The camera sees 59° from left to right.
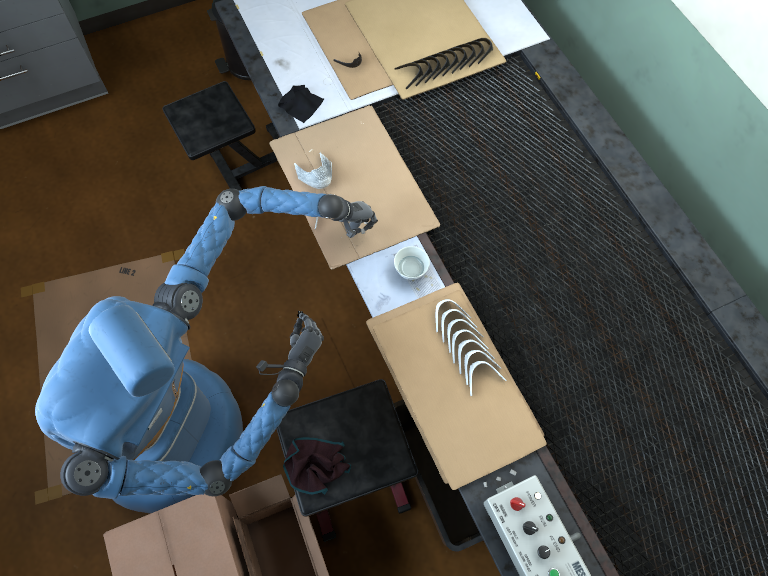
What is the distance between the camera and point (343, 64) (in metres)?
2.476

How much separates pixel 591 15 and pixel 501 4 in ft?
1.121

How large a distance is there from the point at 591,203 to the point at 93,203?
217.7 cm

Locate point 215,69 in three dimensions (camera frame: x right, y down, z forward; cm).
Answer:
(-85.2, -110.4, 343.8)

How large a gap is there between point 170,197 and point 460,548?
78.06 inches

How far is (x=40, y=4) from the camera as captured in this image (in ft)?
9.060

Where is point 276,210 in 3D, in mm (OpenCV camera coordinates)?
(-311, -224, 1969)

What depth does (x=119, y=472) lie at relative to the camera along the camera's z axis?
1.682 metres

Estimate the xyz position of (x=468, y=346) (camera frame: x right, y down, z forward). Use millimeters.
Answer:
(251, 174, 2019)

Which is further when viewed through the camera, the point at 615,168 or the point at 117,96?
the point at 117,96

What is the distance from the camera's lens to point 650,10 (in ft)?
7.385

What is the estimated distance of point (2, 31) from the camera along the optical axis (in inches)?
109.94

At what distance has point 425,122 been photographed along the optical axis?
2426 millimetres

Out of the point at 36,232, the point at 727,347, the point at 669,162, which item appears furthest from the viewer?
the point at 36,232

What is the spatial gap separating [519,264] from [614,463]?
2.188 feet

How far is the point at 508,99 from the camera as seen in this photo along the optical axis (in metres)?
2.474

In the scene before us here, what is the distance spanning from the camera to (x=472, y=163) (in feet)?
7.666

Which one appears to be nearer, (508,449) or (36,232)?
(508,449)

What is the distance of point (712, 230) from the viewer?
238.8cm

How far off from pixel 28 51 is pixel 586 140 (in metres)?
2.348

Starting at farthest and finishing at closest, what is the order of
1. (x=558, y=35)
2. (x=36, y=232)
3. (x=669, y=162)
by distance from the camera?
(x=36, y=232) > (x=558, y=35) > (x=669, y=162)

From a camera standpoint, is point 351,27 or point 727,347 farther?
point 351,27

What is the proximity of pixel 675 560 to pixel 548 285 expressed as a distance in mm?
849
